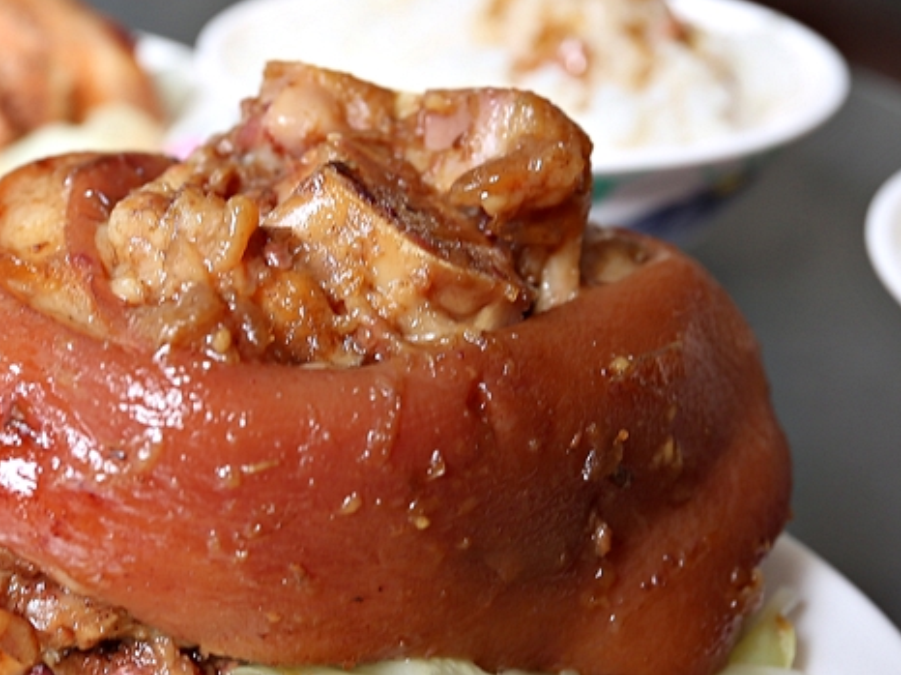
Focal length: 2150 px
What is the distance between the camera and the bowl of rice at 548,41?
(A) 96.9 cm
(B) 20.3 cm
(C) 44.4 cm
C
